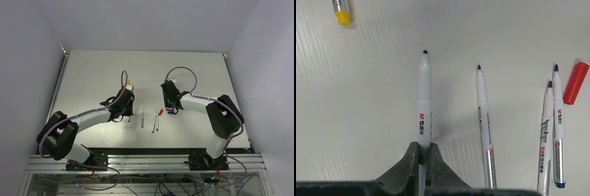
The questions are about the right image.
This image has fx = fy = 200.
1. What's the range from the camera to the green-tipped pen @ [424, 101]?
Somewhere near 127 millimeters.
2. What size is the red cap @ [575, 83] along its longest edge?
Estimated 43 millimeters.
3. In the real world, how wide is the red cap @ [575, 83]?
Close to 13 millimeters.
4. Along the viewing direction, how far away is the red cap @ [575, 83]?
Around 203 millimeters.
